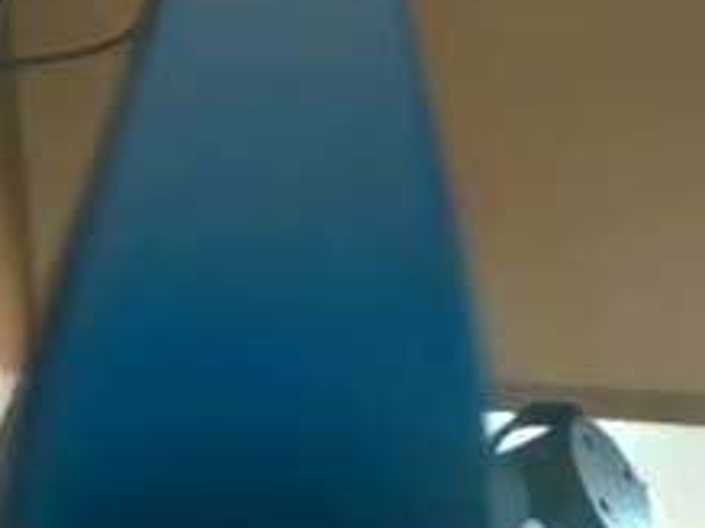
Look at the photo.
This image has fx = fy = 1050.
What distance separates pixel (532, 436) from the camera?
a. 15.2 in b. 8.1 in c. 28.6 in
a
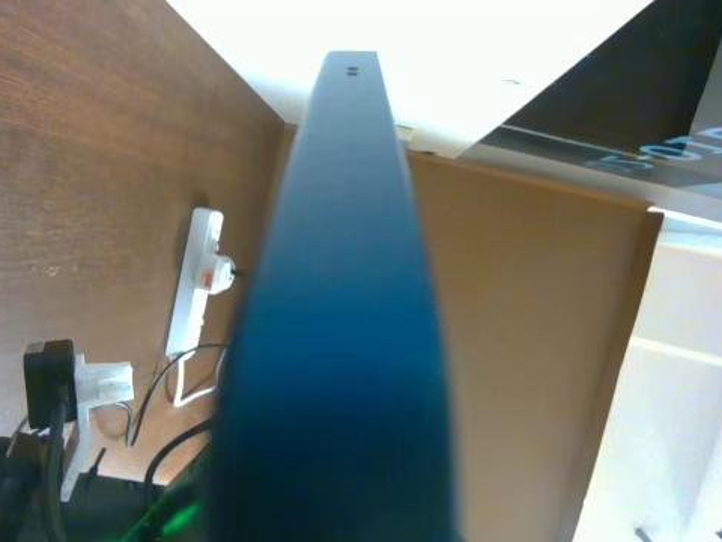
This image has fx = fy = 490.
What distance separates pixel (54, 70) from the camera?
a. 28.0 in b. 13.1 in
b
